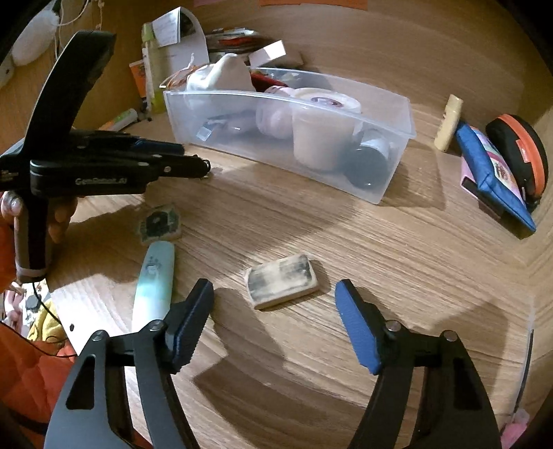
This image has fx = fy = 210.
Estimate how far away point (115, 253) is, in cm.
14.0
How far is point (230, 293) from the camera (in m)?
0.124
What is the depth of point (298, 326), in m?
0.110
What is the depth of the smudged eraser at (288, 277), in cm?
11.9
